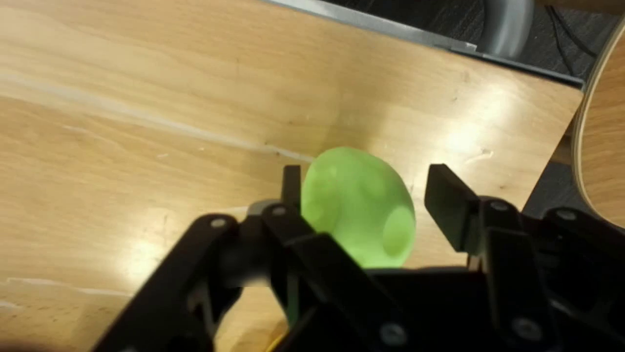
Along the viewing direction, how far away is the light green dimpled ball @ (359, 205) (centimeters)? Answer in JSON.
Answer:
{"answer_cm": 14.8}
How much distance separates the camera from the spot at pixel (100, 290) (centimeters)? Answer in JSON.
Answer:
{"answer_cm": 23.0}
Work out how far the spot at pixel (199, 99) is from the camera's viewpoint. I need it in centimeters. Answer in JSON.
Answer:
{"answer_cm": 18.6}
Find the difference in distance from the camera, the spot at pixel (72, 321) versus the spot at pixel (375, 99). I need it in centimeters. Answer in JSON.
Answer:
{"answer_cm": 5.3}
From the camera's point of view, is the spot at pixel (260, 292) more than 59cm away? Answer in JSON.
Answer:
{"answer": false}
